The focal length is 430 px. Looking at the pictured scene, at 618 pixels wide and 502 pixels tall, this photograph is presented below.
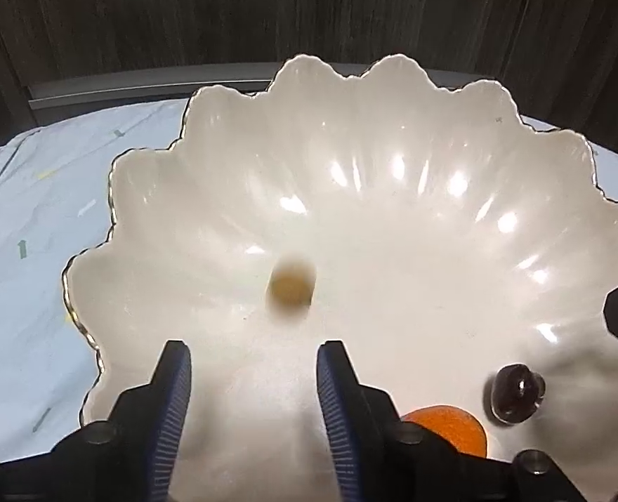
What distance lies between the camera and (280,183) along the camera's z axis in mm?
244

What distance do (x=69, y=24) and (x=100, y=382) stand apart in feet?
1.36

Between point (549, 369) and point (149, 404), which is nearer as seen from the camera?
point (149, 404)

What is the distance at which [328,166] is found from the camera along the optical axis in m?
0.25

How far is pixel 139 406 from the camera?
86 mm

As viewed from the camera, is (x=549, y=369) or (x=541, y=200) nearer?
(x=549, y=369)

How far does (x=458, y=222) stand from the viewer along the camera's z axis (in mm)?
255

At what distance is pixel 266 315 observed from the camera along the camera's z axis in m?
0.22

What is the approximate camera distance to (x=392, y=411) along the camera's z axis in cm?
9.1

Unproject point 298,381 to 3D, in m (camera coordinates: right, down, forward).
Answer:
(-0.004, 0.061, 0.197)

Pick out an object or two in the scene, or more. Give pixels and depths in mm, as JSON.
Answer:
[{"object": "white scalloped bowl", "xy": [399, 132], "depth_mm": 255}, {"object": "small tan fruit", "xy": [291, 284], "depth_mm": 226}, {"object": "dark cherry", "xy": [515, 392], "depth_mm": 175}]

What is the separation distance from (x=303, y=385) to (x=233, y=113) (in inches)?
5.71

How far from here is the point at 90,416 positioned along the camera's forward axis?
11.9cm

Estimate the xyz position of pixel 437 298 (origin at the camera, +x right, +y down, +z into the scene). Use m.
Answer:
(0.071, 0.026, 0.229)

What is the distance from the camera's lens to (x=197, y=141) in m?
0.21

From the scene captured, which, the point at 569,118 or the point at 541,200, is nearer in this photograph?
the point at 541,200

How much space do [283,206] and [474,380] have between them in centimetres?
14.2

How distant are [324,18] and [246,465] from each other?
41.3cm
